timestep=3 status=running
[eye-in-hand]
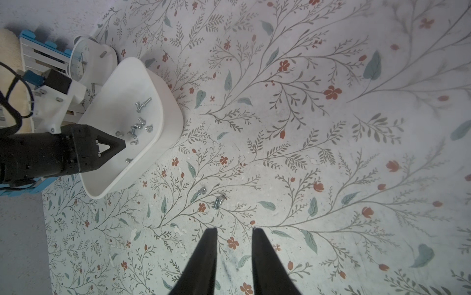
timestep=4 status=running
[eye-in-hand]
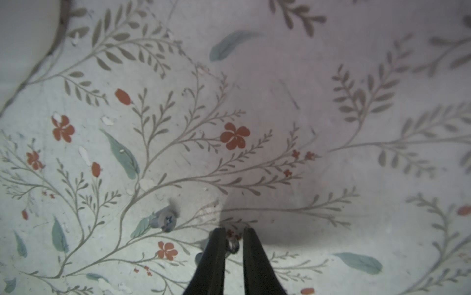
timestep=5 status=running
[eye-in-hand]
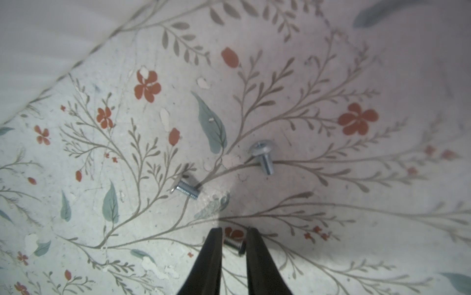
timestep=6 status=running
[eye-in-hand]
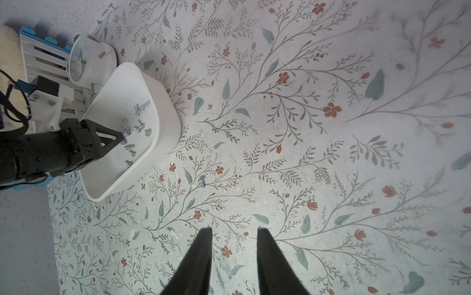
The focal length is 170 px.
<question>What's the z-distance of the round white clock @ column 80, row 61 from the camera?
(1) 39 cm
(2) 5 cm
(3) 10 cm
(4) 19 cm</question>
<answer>1</answer>
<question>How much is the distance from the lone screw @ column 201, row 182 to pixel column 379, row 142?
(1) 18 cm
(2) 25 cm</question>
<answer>2</answer>
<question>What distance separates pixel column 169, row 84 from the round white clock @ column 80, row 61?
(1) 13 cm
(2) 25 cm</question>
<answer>2</answer>
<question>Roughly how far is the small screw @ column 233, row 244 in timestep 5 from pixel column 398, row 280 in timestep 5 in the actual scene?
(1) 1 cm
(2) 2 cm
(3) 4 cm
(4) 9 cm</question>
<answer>4</answer>
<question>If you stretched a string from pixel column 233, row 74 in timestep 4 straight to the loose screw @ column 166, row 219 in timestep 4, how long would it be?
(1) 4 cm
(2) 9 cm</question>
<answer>2</answer>
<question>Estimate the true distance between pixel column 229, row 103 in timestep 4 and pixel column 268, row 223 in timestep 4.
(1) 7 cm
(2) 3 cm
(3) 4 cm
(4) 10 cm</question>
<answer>1</answer>
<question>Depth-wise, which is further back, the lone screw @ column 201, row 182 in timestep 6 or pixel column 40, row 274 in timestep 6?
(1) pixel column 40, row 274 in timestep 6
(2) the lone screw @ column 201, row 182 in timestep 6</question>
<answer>1</answer>
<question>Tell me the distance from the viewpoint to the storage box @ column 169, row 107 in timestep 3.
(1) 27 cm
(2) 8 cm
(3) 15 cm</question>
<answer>1</answer>
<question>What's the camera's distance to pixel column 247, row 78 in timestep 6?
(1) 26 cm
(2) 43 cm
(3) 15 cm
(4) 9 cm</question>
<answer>1</answer>
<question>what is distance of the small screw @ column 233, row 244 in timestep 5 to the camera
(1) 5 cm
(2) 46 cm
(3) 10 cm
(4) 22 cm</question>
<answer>3</answer>
